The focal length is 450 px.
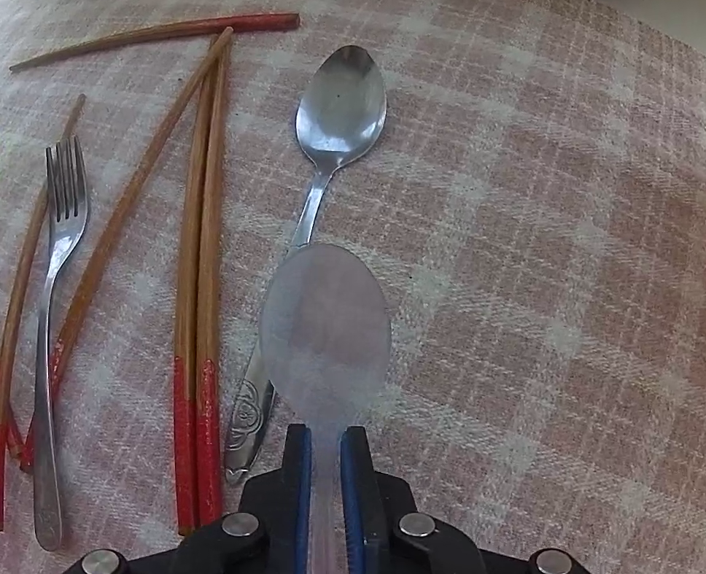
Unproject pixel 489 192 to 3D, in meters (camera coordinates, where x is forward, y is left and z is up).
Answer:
(0.152, -0.048, 0.034)

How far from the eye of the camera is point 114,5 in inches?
8.77

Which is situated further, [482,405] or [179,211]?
[179,211]

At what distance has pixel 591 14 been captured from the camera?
17.5 centimetres

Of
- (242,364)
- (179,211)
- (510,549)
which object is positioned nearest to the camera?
(510,549)

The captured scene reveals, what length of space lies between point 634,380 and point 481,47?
0.148m

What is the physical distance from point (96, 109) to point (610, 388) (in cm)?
25.9

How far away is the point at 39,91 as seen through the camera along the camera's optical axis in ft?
0.685

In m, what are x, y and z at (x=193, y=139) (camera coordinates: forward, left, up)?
(0.171, 0.065, 0.062)

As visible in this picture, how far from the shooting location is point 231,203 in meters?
0.163

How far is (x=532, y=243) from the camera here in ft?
0.476

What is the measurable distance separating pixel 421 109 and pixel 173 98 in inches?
4.42

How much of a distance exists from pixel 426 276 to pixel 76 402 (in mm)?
140

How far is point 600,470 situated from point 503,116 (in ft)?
0.436

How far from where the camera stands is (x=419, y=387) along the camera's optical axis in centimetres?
13.6

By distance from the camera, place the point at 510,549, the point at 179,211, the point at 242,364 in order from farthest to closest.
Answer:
the point at 179,211, the point at 242,364, the point at 510,549

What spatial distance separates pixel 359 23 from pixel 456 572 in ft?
0.689

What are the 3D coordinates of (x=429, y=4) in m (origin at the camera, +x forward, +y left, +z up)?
(0.184, -0.039, 0.137)

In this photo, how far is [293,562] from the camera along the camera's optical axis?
0.069 meters

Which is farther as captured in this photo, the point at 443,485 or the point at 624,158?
the point at 624,158

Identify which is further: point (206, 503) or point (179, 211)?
point (179, 211)

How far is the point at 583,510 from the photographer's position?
11.8cm

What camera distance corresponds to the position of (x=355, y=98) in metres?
0.163
